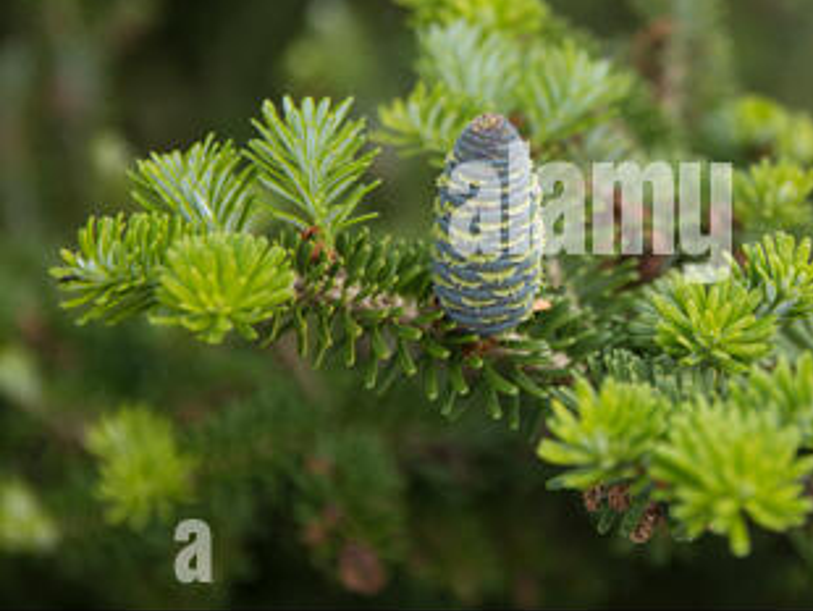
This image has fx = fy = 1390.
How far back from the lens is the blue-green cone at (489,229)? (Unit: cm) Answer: 36.9 cm
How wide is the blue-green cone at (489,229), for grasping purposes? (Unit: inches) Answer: 1.1 in
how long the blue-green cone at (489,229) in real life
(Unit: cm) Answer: 5.9 cm
